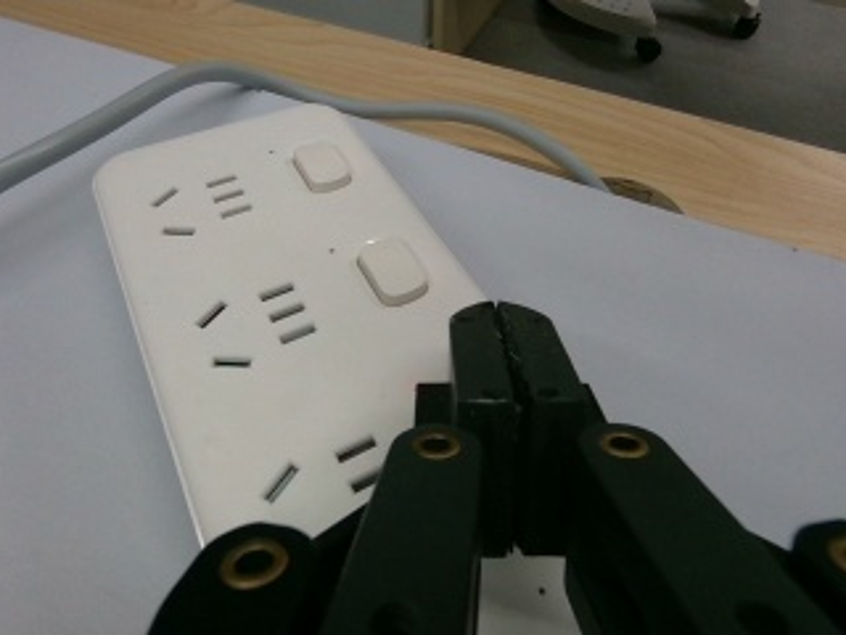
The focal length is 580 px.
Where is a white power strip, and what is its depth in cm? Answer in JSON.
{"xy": [297, 284], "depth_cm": 12.8}
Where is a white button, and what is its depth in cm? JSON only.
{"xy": [392, 268], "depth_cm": 12.8}
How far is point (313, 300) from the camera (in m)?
0.125
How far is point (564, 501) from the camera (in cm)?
7.4
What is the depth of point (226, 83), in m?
0.228
